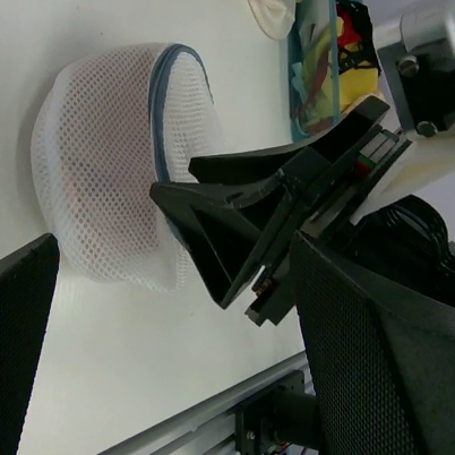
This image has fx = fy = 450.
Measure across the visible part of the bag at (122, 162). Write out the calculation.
Real size ≈ 17.1 cm
Edges: (103, 280), (143, 44)
Size in pixels = √((143 − 103)² + (280 − 44)²) = 239 px
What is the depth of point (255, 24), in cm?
63.3
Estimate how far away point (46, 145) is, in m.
0.28
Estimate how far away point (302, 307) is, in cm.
13.2
